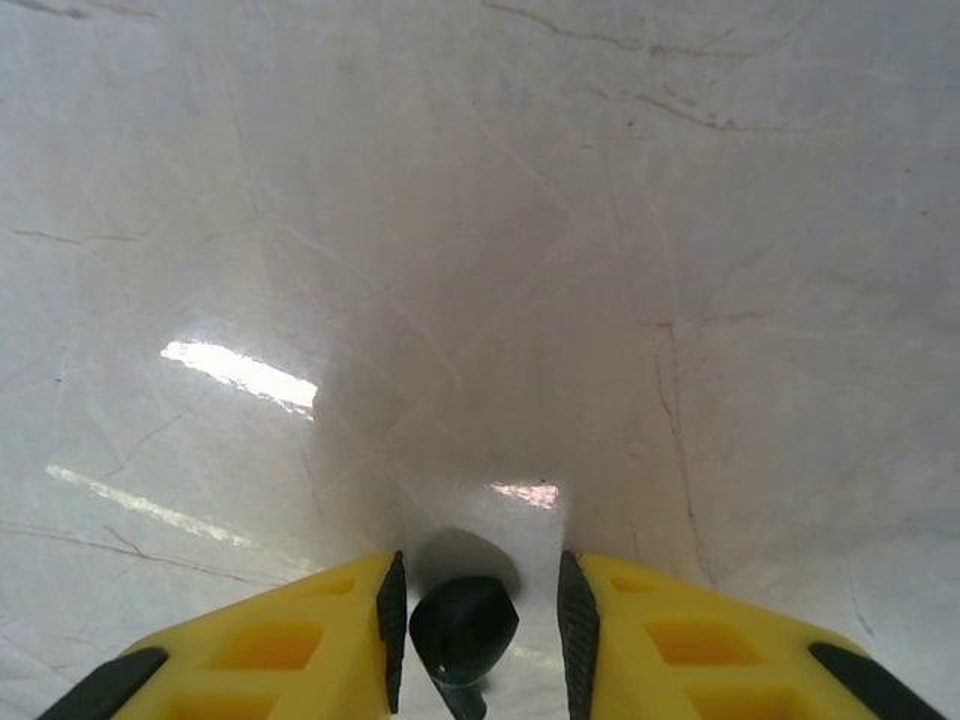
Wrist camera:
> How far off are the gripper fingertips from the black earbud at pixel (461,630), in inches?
0.3
